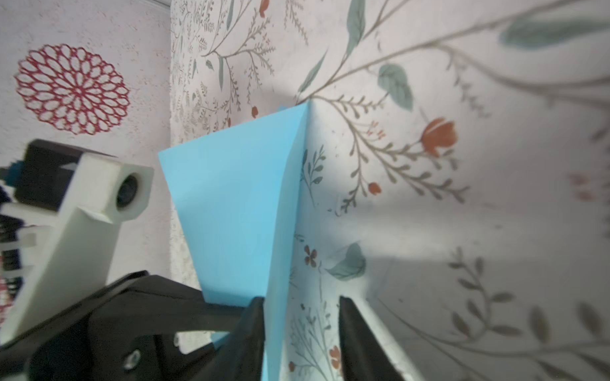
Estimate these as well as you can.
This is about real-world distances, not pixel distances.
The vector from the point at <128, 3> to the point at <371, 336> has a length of 749 millimeters.
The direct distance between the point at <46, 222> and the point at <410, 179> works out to 163 millimeters.
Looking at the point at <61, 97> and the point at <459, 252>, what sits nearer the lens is the point at <459, 252>.
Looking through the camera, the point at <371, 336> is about 73 millimeters away.
